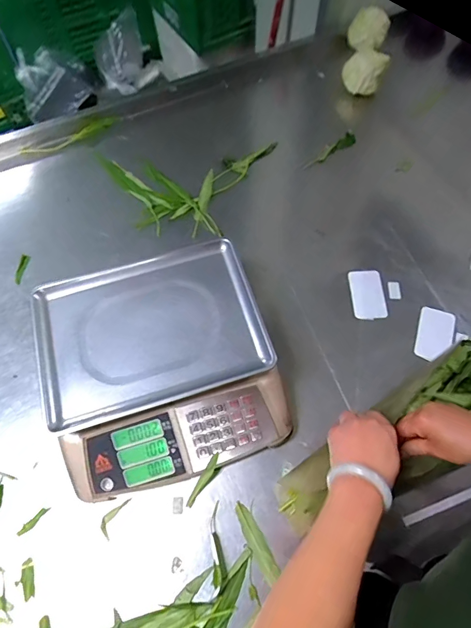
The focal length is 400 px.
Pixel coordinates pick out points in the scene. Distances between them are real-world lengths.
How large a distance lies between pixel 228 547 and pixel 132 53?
1.578 meters

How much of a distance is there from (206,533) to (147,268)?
0.426m

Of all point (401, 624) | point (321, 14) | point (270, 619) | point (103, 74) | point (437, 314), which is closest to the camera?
point (401, 624)

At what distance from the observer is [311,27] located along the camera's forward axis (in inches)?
40.49

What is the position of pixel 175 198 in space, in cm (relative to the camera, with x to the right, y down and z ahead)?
(-12.6, -24.3, 84.1)

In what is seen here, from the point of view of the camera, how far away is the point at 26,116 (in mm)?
1569

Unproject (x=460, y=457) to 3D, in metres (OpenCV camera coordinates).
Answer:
(0.272, 0.173, 0.482)

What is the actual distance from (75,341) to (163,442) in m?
0.204

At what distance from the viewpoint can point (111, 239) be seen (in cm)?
80.5

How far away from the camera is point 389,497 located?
17.07 inches

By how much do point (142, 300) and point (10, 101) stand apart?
1399 mm

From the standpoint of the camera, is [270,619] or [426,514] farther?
[426,514]

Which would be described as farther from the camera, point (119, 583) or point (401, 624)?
point (119, 583)

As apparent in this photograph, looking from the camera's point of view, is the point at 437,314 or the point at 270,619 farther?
the point at 437,314

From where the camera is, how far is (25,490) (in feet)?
2.028

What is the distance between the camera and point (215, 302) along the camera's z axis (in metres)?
0.640

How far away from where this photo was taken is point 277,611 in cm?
32.6

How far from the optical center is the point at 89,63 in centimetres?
150.7

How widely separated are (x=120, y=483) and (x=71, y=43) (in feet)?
5.198

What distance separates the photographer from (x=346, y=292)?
2.549ft

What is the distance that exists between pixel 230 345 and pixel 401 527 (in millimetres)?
362

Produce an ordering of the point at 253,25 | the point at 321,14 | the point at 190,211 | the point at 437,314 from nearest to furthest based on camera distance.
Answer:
1. the point at 437,314
2. the point at 190,211
3. the point at 321,14
4. the point at 253,25

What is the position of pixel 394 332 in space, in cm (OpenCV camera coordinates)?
(29.6, 3.4, 74.4)
